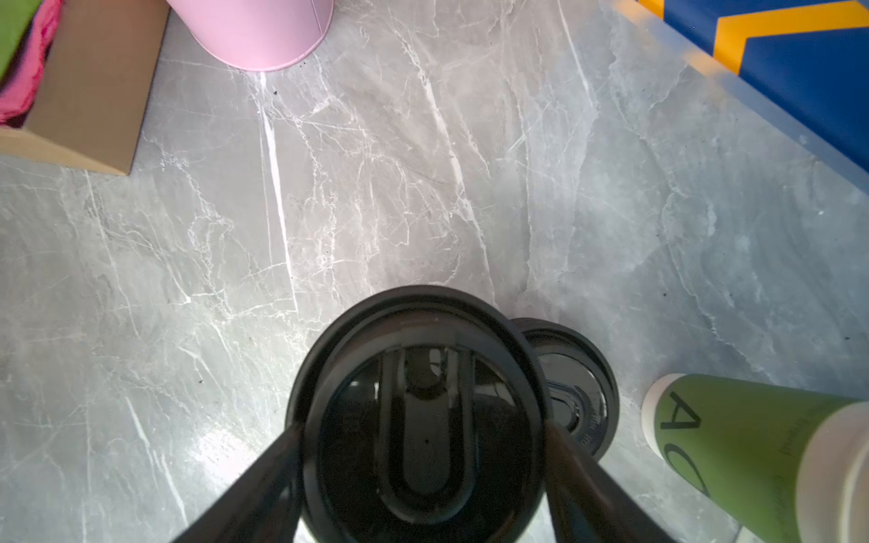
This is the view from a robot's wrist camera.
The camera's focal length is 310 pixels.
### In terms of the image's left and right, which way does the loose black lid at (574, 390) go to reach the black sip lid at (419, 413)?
left

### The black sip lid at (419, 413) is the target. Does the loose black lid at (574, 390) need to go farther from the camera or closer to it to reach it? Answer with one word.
closer

